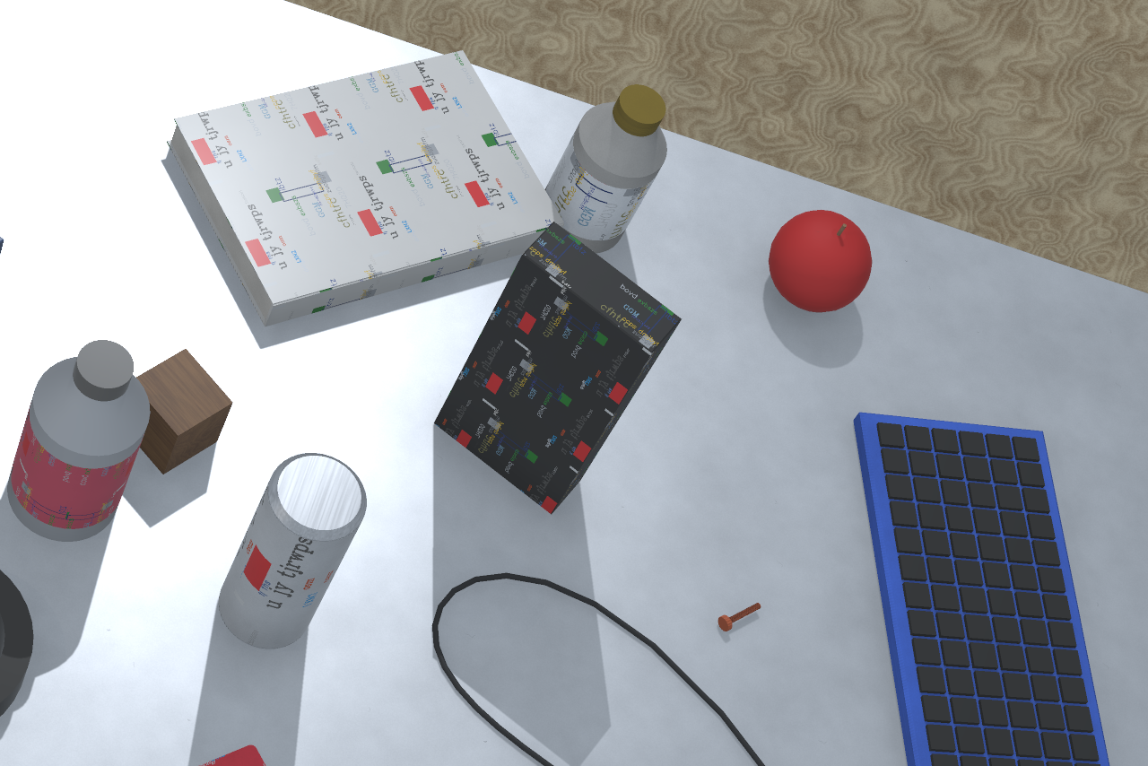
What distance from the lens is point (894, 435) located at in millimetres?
1727

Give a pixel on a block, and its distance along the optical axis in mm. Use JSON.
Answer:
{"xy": [181, 411], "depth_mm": 1540}

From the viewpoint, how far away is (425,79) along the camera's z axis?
1.75 m

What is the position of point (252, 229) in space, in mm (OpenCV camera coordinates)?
(-193, -93, 1647)

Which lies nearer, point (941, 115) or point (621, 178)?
point (621, 178)

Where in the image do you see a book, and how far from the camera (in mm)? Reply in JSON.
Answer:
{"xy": [361, 185], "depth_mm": 1691}

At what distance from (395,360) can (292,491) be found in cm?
24.4

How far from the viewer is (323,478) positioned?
1439 mm

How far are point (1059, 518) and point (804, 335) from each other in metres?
0.20

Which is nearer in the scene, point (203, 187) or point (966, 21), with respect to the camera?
point (203, 187)

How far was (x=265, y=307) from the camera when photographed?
163.9cm

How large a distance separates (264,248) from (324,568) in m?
0.27

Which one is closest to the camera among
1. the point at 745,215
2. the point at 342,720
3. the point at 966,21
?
the point at 342,720

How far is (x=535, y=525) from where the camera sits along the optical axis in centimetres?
162.7

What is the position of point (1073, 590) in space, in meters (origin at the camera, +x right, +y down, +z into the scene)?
(0.312, 0.130, 1.710)

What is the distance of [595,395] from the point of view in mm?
1540

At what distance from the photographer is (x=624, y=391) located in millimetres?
1524

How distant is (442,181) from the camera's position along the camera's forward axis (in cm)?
171.3

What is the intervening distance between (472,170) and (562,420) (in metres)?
0.23
